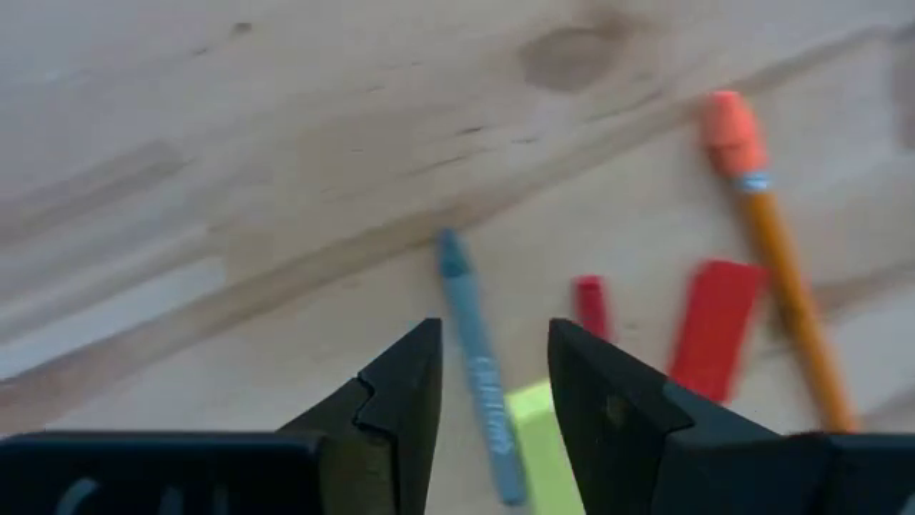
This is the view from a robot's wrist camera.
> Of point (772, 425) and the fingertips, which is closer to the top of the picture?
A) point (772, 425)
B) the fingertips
B)
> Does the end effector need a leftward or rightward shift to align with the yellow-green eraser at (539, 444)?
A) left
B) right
B)
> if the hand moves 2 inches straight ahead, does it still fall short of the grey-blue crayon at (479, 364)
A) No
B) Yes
A)
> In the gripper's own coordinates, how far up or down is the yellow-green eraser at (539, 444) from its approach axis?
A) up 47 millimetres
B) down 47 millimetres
B)
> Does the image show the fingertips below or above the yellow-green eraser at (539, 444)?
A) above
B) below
A)
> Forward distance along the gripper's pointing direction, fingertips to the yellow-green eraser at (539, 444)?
20 millimetres
